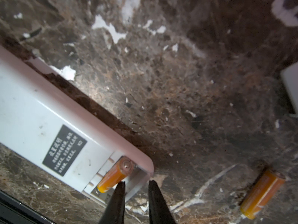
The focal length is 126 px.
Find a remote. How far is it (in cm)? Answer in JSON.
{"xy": [22, 108], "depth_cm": 7.4}
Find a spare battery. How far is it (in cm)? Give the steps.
Location: (262, 191)
Edges: (243, 215), (277, 172)
Apparent span = sqrt((277 - 243)^2 + (215 - 172)^2) = 55 px
Physical span ≈ 4.4 cm
Depth = focal length * physical span / apparent span = 126 * 4.4 / 55 = 10.1 cm
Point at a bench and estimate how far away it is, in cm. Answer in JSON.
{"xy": [171, 87], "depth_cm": 8.1}
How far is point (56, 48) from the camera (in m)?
0.078
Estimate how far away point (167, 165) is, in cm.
10.3
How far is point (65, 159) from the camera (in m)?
0.084
